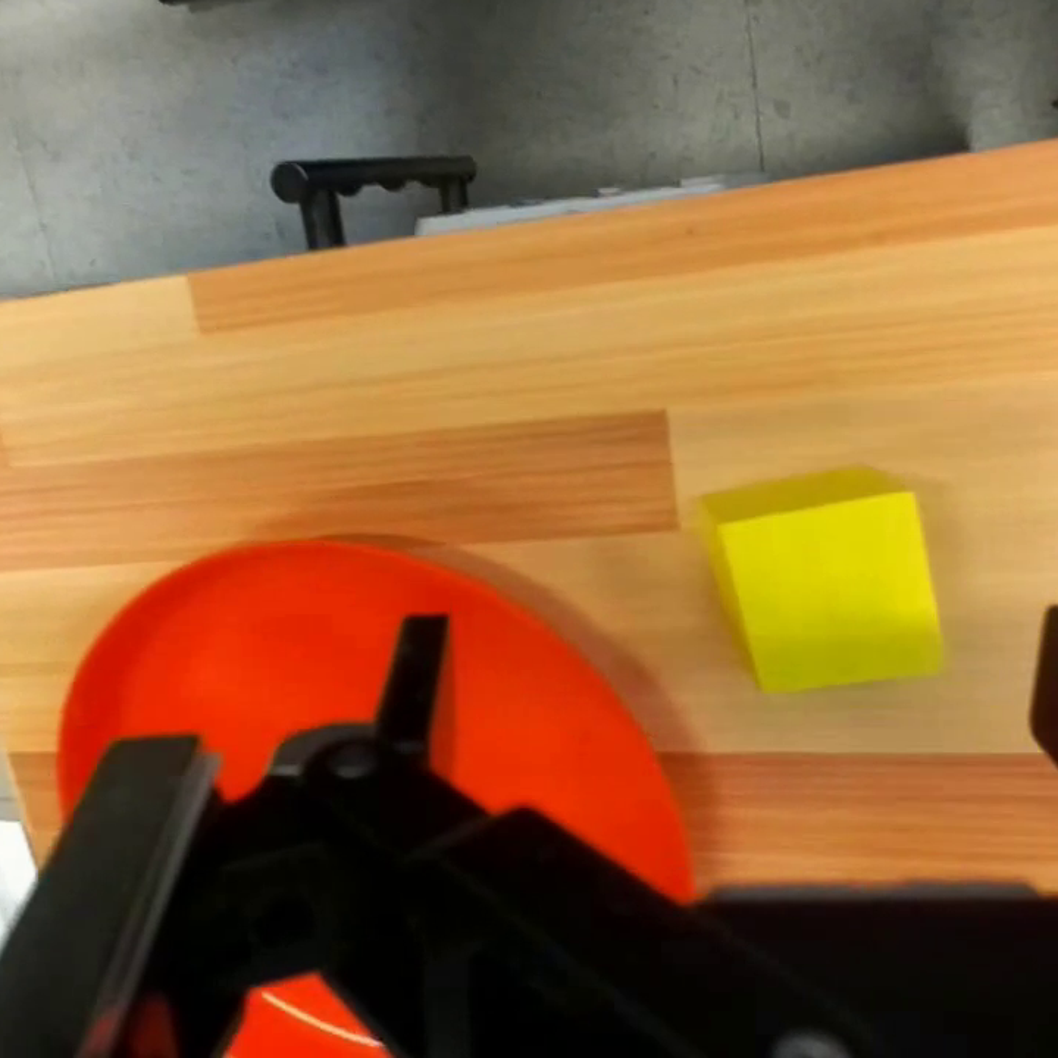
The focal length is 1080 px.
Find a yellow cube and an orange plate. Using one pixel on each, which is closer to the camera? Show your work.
Yellow cube: pixel (811, 538), depth ≈ 22.3 cm
Orange plate: pixel (244, 656), depth ≈ 30.1 cm
Compare the depths: 22.3 < 30.1
Closer to the camera: yellow cube
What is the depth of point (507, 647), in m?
0.273
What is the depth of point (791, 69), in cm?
80.3
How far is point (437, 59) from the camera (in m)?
0.853
